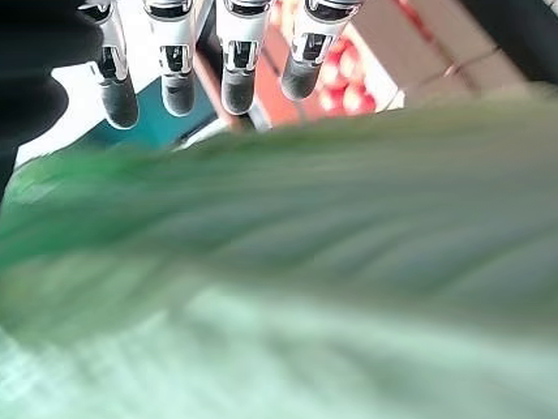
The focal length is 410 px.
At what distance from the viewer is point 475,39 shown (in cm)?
53.2

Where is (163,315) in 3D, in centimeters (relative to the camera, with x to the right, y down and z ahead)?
(-2.6, 2.4, 9.0)

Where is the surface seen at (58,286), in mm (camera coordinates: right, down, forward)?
(-55, 19, 96)

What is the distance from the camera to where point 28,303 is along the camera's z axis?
95mm

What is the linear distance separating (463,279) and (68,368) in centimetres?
9.0

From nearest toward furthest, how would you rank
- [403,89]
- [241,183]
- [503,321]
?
[503,321] < [241,183] < [403,89]

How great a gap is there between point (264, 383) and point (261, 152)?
64 millimetres

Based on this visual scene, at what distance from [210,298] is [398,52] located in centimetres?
50.1

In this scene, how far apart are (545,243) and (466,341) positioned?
25mm

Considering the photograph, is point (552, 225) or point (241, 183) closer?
point (552, 225)

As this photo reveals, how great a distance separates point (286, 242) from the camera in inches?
3.80

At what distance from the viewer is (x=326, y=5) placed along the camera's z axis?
0.412 feet

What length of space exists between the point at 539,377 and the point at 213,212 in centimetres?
7.2

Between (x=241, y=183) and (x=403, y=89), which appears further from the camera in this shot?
(x=403, y=89)

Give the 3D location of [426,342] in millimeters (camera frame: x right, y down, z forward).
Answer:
(28, 26, 86)

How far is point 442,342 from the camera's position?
0.085 m

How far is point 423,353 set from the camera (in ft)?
0.283

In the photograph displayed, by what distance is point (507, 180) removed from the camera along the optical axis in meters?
0.101

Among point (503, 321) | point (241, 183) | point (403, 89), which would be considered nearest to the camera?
point (503, 321)

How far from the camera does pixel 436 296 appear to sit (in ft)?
0.286

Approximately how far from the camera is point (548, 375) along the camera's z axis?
0.079m

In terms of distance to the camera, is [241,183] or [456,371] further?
[241,183]
